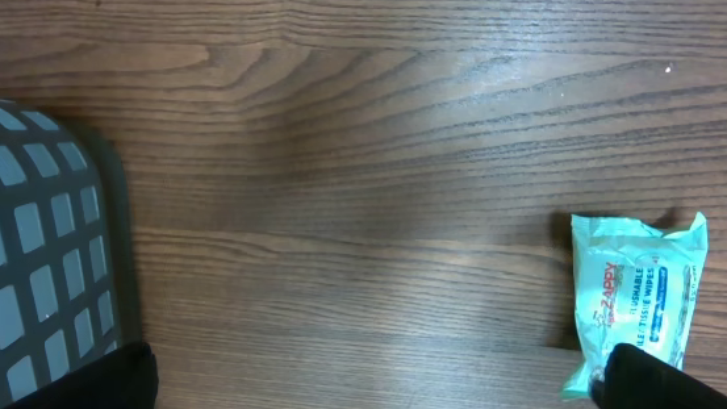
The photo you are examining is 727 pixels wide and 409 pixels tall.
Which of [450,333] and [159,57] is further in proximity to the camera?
[450,333]

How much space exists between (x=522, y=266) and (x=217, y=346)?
23.2 cm

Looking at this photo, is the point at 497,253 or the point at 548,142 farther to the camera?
the point at 497,253

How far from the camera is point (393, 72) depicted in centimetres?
26.2

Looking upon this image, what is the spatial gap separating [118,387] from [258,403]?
0.929 feet

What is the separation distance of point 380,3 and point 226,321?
0.24m

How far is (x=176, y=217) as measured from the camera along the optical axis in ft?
0.99

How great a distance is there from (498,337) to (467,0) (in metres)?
0.22

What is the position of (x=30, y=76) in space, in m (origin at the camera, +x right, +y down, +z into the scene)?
(-0.219, -0.084, 0.286)

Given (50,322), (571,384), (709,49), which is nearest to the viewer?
(50,322)

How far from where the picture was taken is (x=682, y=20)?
0.24 metres

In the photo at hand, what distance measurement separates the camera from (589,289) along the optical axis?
25.8 cm

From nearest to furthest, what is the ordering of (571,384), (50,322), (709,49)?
(50,322)
(709,49)
(571,384)

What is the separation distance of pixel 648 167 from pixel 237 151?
262mm

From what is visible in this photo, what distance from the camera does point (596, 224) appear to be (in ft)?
0.86

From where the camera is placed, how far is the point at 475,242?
283 millimetres

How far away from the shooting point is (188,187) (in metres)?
0.29

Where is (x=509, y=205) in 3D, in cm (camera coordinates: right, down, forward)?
(9.5, 0.1, 27.5)

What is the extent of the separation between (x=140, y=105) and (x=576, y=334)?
13.18 inches

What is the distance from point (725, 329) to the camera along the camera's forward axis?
0.919 ft

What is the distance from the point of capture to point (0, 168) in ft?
0.63

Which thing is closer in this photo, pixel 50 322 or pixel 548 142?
pixel 50 322

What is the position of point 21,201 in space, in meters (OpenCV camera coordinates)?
(-0.157, -0.001, 0.198)
